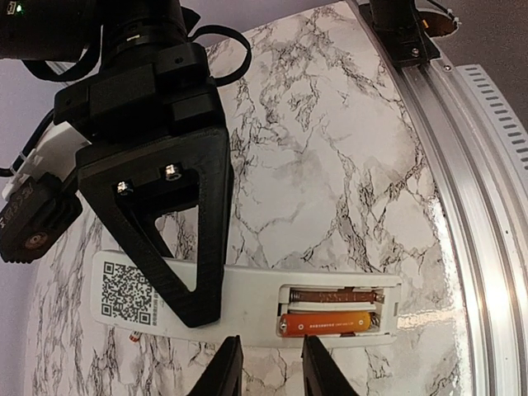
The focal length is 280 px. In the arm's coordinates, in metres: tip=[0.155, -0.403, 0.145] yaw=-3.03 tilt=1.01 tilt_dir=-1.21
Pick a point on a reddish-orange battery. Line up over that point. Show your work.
Reddish-orange battery: at (294, 325)
Spot straight below the gripper: (289, 348)
Error right in the picture ≈ 0.003 m
Error up in the picture ≈ 0.011 m
Picture right, in the arm's axes = (cos(yaw), sin(yaw)) = (cos(-3.03), sin(-3.03)) = (-0.994, -0.111)
Picture up, in the arm's axes = (-sin(yaw), cos(yaw)) = (0.111, -0.994)
Move = error right * picture right + error up * picture up = 0.003 * (-0.994, -0.111) + 0.011 * (0.111, -0.994) = (-0.002, -0.011) m
Goal = tip + move = (0.155, -0.403) + (-0.002, -0.011) = (0.153, -0.414) m
Distance to move = sqrt((-0.002)^2 + (-0.011)^2) = 0.011 m
Lined up to begin with (within 0.02 m)? 0.011 < 0.02, so yes
